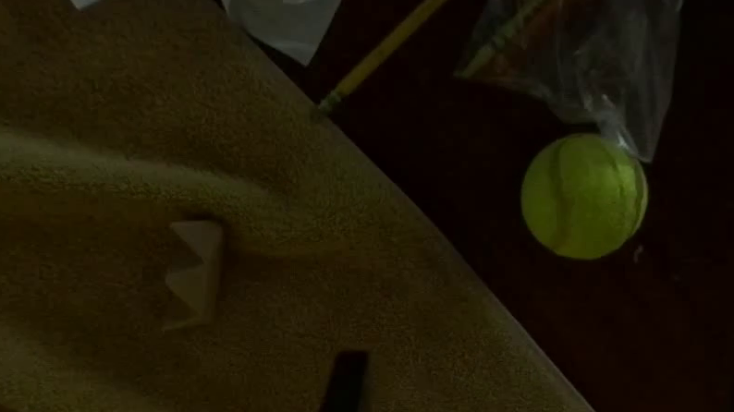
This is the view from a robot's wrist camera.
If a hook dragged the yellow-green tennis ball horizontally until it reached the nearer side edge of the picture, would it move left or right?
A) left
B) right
B

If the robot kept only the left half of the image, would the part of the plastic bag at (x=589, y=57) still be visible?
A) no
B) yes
A

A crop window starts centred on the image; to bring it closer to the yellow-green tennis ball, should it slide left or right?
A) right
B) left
A

